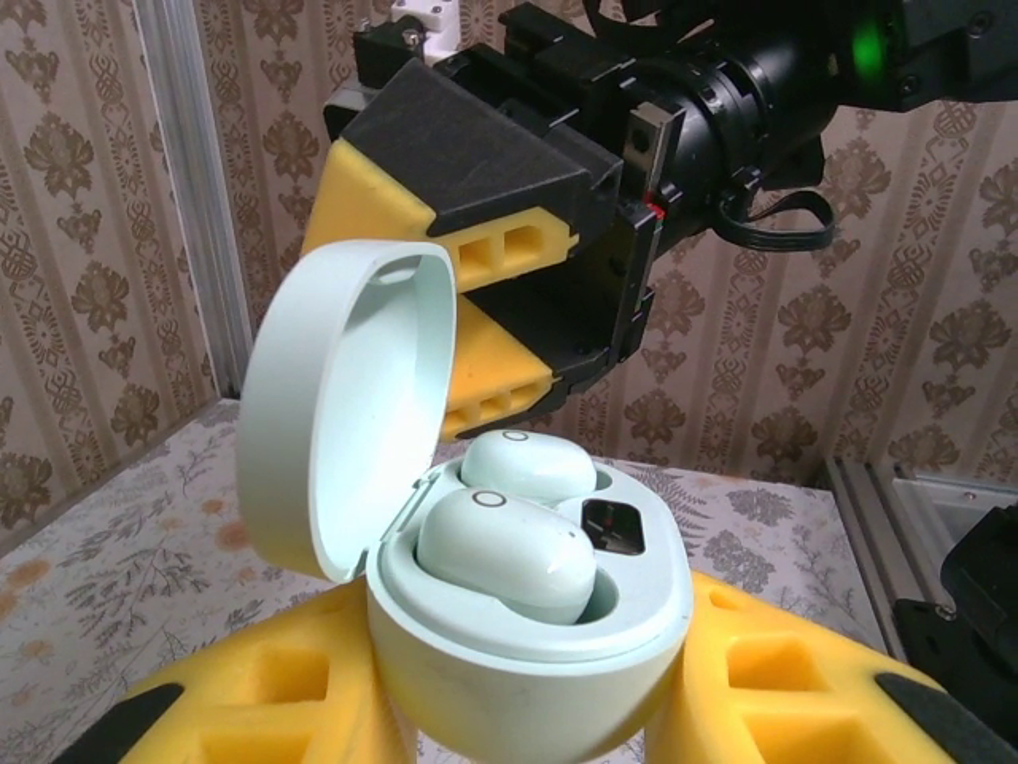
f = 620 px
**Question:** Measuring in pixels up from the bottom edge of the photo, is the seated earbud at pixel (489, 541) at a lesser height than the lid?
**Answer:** yes

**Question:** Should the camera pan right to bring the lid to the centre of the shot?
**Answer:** no

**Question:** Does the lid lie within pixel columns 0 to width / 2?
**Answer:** yes

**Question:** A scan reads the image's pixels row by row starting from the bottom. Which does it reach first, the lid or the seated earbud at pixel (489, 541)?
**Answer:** the seated earbud

